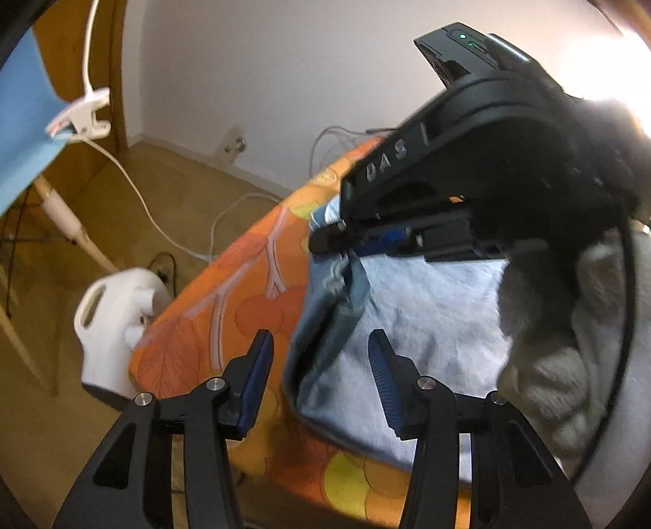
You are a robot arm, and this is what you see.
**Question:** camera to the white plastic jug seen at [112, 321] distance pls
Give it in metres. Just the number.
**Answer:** 0.200

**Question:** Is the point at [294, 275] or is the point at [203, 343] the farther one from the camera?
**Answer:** point at [294, 275]

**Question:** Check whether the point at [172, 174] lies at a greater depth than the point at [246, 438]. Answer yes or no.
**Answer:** yes

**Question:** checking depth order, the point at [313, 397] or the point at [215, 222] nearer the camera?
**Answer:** point at [313, 397]

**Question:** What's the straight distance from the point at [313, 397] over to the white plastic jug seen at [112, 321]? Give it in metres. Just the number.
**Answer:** 0.246

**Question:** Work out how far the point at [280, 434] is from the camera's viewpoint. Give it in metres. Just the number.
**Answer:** 0.101

